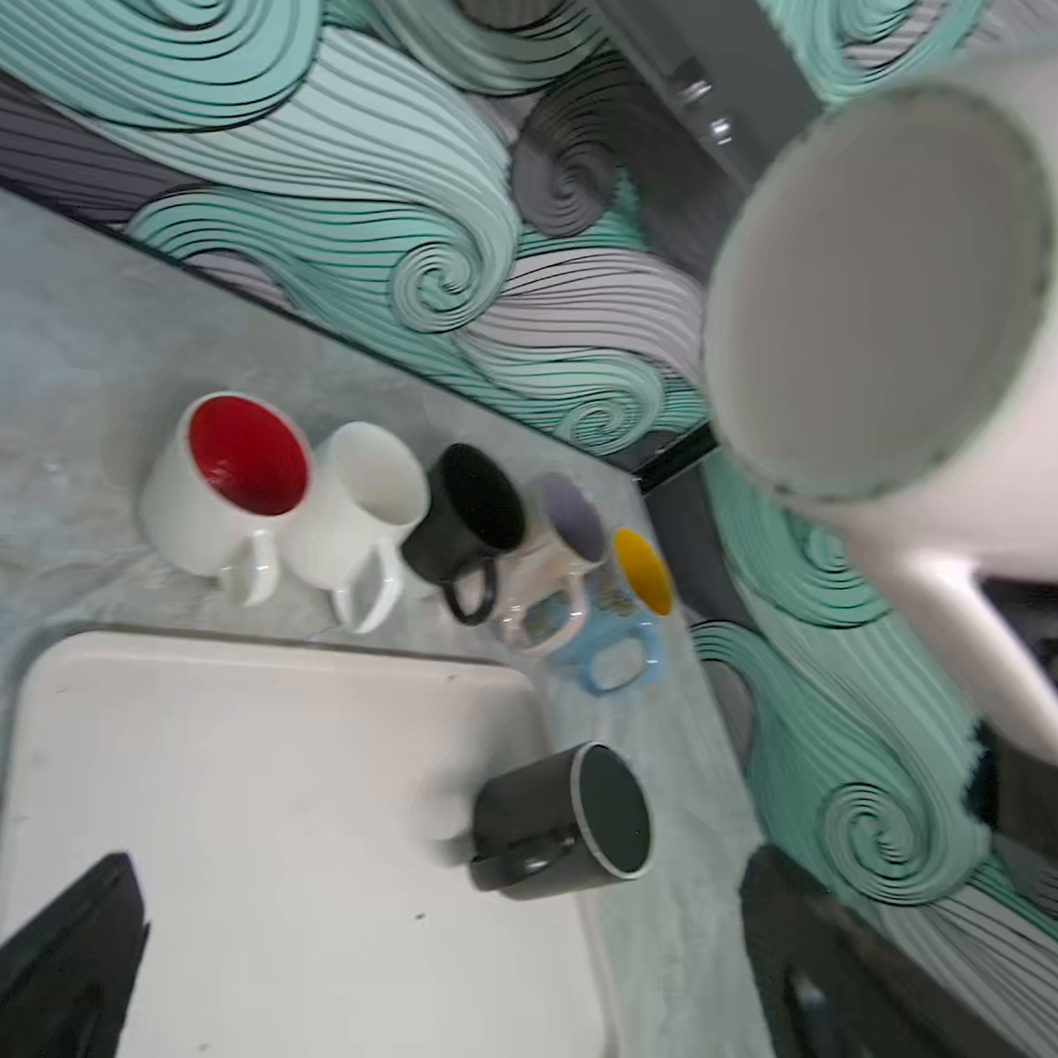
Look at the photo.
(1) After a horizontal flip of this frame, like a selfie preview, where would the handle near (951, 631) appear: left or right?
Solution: left
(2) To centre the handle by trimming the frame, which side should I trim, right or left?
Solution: left
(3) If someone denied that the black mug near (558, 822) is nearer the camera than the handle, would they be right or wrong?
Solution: right
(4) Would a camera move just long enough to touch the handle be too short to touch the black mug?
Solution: yes
